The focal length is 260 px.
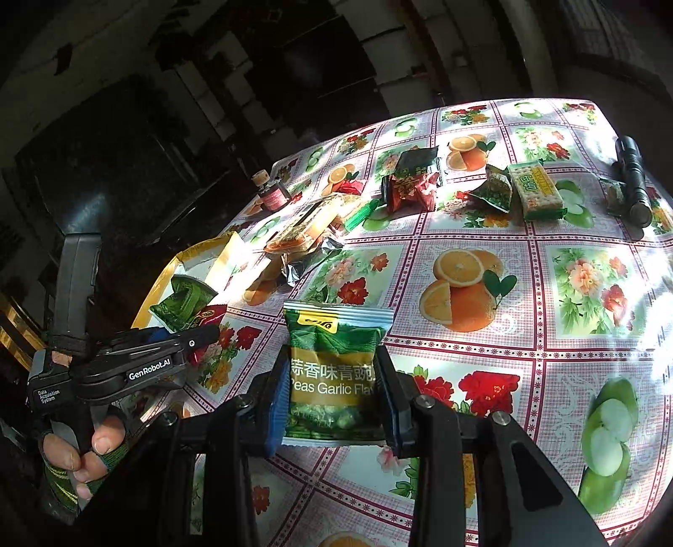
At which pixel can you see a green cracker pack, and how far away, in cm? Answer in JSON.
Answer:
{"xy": [539, 192], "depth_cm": 19.1}

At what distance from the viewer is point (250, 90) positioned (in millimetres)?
2098

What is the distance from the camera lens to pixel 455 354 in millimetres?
161

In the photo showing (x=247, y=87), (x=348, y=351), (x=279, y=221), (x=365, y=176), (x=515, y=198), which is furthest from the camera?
(x=247, y=87)

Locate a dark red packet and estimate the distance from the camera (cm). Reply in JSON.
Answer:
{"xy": [410, 192], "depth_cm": 28.2}

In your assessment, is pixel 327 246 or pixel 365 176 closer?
pixel 327 246

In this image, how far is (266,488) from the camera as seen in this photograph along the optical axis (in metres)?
0.14

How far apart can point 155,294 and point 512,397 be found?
0.56 m

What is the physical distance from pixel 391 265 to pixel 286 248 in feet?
0.39

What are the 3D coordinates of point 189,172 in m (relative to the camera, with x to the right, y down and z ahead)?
(-1.950, -1.523, 2.898)

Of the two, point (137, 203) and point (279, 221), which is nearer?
point (279, 221)

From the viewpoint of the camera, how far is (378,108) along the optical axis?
1.96 m

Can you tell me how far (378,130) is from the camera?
0.47 m

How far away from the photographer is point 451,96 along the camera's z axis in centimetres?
153.1

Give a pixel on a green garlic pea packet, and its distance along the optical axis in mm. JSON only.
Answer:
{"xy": [337, 370], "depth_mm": 106}

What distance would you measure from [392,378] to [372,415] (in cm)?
1.9

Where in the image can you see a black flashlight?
(633, 181)

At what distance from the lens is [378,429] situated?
0.305ft

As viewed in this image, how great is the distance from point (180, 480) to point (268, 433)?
31mm

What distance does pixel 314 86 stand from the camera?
6.338ft

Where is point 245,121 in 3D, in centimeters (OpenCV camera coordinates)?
(-100.1, -186.3, 241.9)
